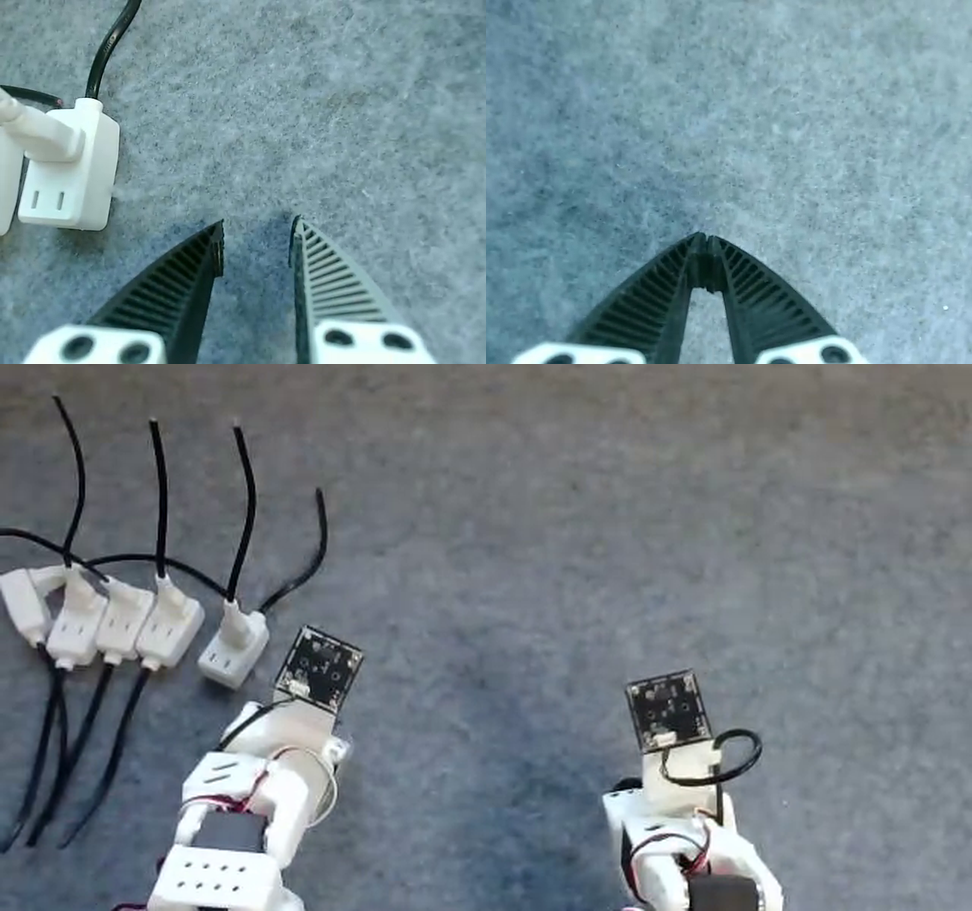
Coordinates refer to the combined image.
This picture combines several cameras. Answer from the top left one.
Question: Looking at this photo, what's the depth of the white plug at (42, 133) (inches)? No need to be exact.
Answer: 6 in

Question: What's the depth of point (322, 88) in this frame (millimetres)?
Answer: 169 mm

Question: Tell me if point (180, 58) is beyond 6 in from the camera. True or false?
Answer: true

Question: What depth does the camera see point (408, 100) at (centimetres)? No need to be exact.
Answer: 16 cm

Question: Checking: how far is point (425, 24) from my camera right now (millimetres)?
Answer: 162 mm

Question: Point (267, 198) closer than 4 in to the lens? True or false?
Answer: false

